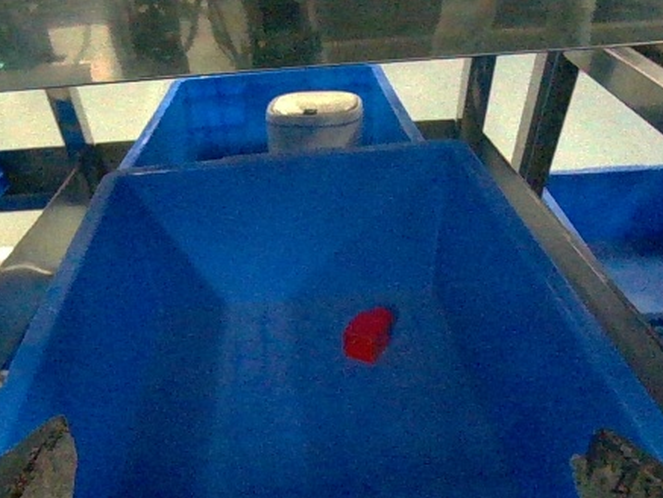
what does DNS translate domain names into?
IP addresses
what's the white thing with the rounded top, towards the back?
It looks like a white container with a rounded lid, sitting in the bin behind.
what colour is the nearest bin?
The nearest bin is blue.
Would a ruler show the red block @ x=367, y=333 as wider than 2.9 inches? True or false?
False.
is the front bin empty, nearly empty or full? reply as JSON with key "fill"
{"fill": "nearly empty"}
